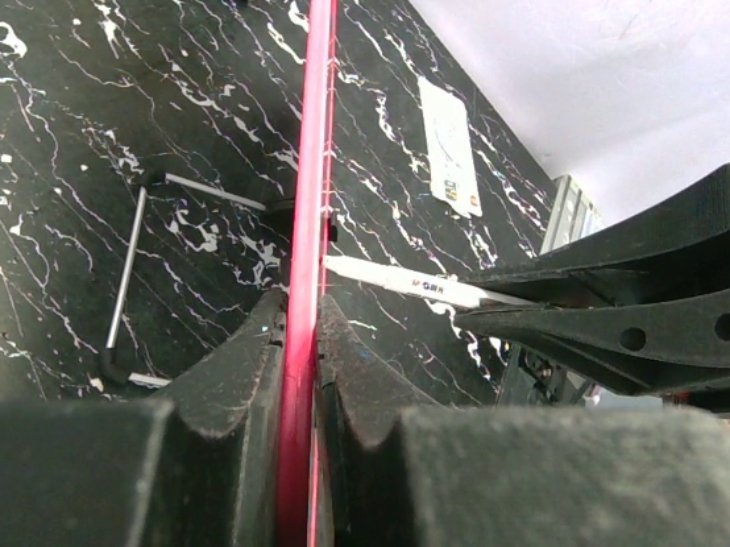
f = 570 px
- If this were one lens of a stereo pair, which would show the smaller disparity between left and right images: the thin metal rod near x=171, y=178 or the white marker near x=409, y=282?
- the thin metal rod
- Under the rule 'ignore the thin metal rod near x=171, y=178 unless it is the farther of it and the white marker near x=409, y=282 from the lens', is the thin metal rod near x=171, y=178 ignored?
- no
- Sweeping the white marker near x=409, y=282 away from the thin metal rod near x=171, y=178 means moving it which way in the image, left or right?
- right
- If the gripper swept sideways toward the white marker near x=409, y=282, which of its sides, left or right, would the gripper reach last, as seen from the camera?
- right
